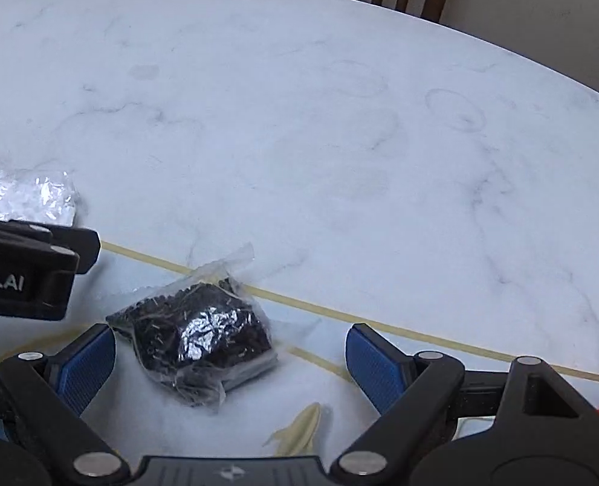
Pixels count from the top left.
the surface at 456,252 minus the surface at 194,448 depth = 3 inches.
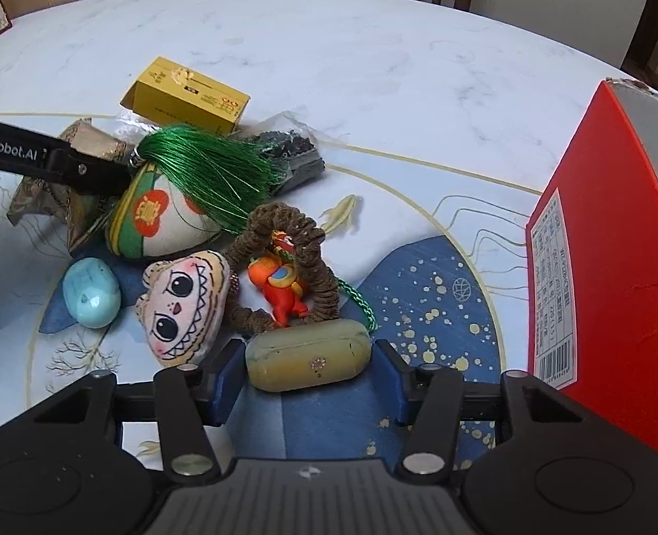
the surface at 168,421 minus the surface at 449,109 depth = -8 inches.
